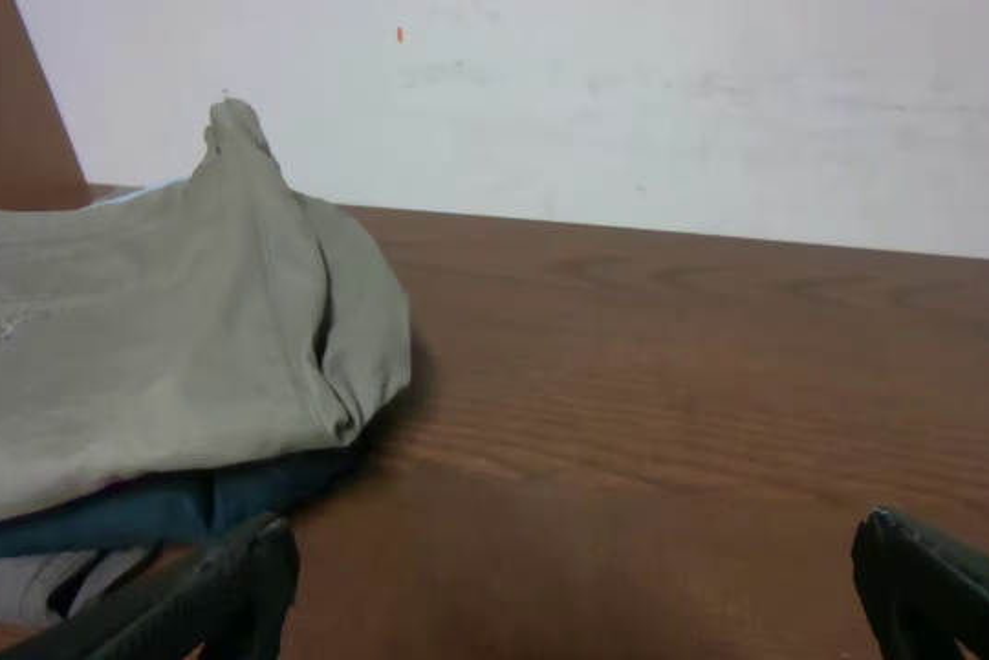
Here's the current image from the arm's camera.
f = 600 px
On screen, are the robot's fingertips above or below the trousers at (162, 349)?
below

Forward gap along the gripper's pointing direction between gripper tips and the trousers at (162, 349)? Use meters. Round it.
about 0.17 m

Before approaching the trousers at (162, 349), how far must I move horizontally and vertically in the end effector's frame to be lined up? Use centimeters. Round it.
left by 19 cm / down by 5 cm

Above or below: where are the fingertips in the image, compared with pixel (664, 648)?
above

